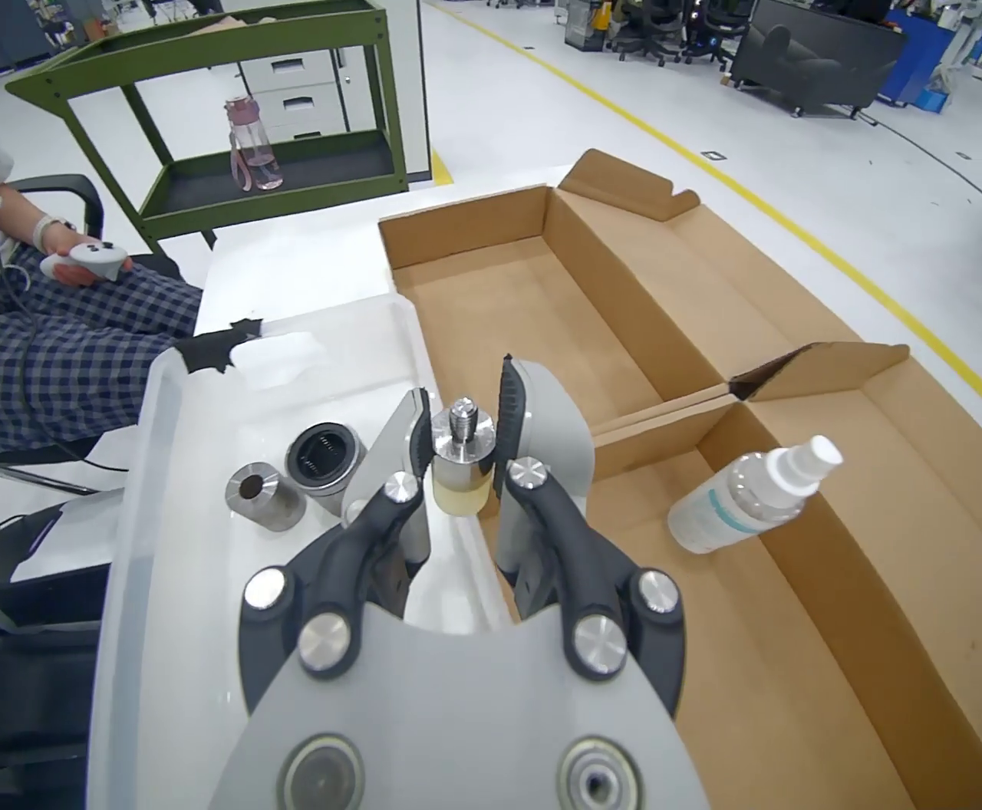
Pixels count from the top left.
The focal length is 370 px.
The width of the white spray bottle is 0.041 meters.
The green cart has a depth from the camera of 0.652 meters.
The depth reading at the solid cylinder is 0.253 meters.
